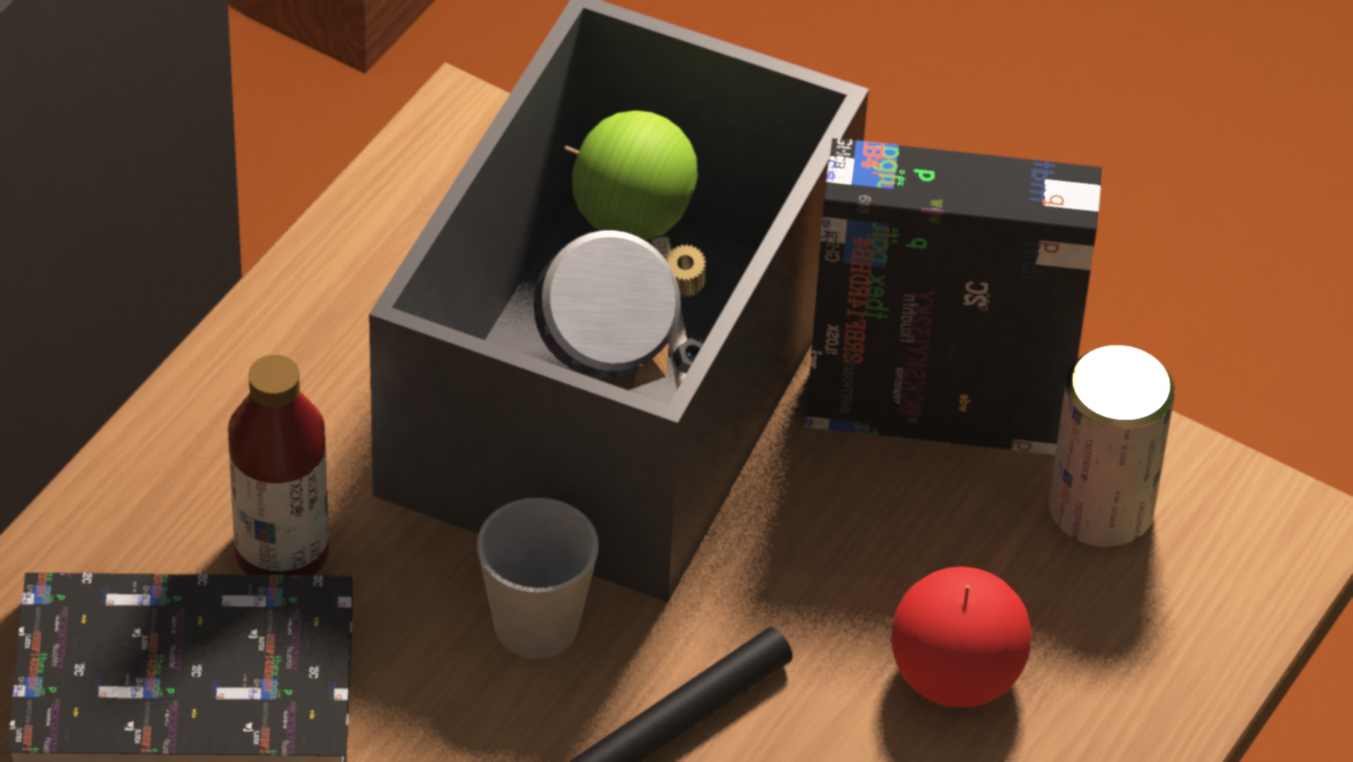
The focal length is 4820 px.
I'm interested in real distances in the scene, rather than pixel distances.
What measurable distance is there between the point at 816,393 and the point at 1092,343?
4.205 feet

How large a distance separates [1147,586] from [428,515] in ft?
1.462

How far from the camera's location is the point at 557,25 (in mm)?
3028

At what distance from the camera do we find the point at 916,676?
2865 mm

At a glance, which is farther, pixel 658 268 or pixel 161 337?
pixel 161 337

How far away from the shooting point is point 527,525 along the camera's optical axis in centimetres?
290.5

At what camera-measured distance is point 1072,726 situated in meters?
2.895

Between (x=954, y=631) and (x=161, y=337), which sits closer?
(x=954, y=631)

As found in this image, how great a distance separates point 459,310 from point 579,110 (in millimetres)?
182

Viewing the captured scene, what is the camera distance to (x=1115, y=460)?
2.917 metres

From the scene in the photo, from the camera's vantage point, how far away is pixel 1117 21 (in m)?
4.530

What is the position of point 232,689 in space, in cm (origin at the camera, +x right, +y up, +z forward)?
(-26.3, -18.3, 285.9)

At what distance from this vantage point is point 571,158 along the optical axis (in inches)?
123.08

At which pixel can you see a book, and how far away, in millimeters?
(182, 668), 2868 millimeters

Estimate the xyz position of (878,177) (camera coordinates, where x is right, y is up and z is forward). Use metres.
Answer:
(0.122, 0.122, 2.896)

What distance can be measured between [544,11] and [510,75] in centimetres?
9.1

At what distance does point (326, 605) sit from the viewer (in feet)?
9.524

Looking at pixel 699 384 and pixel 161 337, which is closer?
pixel 699 384
